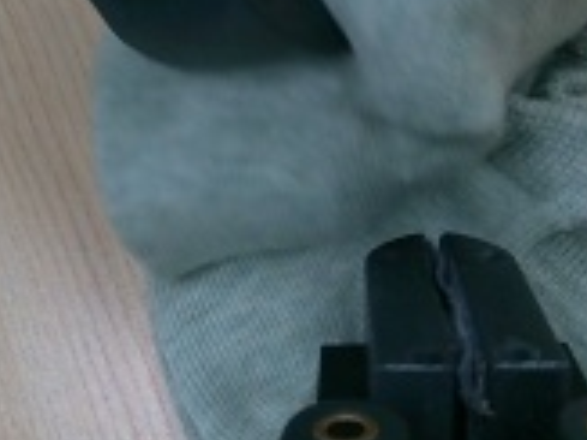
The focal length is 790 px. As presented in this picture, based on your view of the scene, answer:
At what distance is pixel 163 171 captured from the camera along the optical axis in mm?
93

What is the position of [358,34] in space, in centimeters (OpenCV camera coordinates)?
(0.6, -1.8, 7.6)

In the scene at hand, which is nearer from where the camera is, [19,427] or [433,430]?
[433,430]

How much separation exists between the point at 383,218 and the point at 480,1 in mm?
26

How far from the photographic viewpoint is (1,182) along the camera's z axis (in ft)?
0.469

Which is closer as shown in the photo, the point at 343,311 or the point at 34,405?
the point at 343,311

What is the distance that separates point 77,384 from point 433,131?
0.072m

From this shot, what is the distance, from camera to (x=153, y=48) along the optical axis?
0.266 ft

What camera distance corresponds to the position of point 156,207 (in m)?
0.095

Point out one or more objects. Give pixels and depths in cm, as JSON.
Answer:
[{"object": "sock", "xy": [415, 174], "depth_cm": 8.4}]

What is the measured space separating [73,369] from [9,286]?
20mm

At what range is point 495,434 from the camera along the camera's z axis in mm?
58

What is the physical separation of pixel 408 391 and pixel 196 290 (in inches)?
1.60

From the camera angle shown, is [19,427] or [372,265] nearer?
[372,265]

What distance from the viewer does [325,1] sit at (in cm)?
7.5

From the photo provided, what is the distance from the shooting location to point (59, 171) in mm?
141

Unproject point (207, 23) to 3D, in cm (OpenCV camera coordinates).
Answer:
(-0.8, -1.8, 7.4)

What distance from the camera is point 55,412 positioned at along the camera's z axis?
0.123 m
